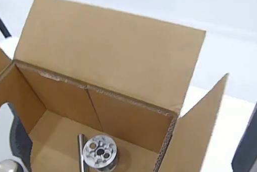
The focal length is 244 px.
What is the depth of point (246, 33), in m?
1.529
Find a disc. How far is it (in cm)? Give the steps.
Position in the image: (101, 153)
Edges: (82, 153), (118, 153)
Apparent size = 118 − 82 = 36 px
Actual size ≈ 6.4 cm
Distance from the camera = focal length × actual size ÷ apparent size = 244 × 6.4 ÷ 36 = 43.4 cm
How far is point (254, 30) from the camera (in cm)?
153.4
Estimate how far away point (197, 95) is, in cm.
52.6
